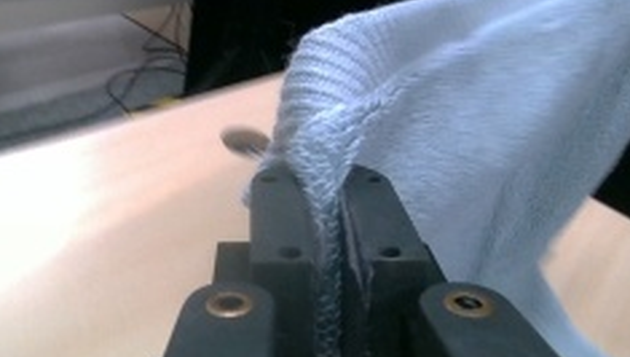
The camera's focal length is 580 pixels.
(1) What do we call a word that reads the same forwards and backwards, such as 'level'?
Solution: A word that reads the same in both directions is called a palindrome.
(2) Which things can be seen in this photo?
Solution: A dark gripper, a pale blue cloth, a light wooden tabletop and some cables in the background are in view.
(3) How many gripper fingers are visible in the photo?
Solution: Two fingers
(4) For this image, is the camera closer to the point at [156, 79] or not, when compared with the towel located at [497, 106]?
Solution: no
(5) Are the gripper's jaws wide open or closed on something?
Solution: The jaws are closed on something, pinching it between them.
(6) From this vantage point, how far off is the point at [239, 41]? Use centimetres. Digits only.
Solution: 159.7
(7) What's the depth to the point at [148, 331]? Use centimetres. Digits only.
Solution: 34.3
